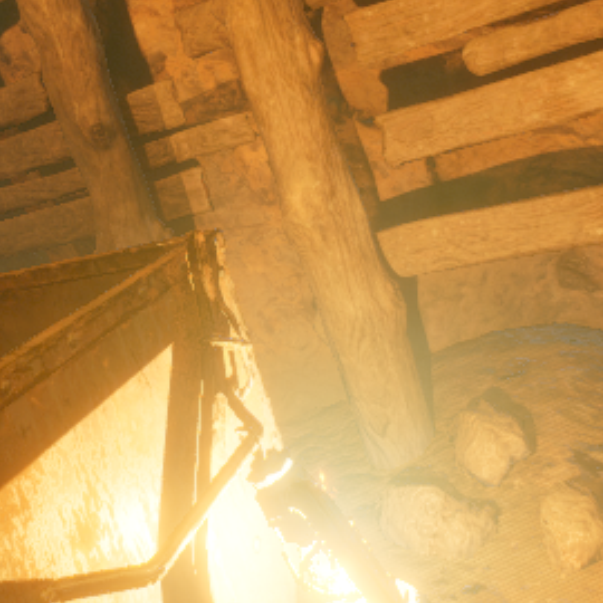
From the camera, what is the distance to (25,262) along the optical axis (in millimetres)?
5122

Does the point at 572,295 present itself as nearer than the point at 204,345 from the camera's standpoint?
No

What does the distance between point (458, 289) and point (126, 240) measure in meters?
1.84

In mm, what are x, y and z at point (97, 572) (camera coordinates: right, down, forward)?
(-337, 427, 1184)

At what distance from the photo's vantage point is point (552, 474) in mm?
3236

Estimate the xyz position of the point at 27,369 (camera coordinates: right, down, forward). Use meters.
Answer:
(-0.45, 0.11, 1.13)

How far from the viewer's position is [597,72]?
9.87 ft

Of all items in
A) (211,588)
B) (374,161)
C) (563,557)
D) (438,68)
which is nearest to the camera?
(211,588)

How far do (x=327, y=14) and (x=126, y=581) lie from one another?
3213mm

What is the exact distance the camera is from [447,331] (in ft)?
14.0

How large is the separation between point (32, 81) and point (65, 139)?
531mm

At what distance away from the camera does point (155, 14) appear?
381 centimetres

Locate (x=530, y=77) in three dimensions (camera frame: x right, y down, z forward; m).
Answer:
(0.92, -0.95, 3.09)

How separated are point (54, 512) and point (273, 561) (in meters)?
0.76

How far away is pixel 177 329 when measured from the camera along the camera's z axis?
61.4 inches

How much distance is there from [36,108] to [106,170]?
743mm

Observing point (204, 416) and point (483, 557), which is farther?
point (483, 557)

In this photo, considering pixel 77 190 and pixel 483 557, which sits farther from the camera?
pixel 77 190

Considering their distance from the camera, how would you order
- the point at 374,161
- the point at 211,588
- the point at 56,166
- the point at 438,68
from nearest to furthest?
the point at 211,588 → the point at 438,68 → the point at 374,161 → the point at 56,166

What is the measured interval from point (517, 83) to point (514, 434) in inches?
57.0

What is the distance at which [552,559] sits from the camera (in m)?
2.86

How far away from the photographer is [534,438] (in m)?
3.43

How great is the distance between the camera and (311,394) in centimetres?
436
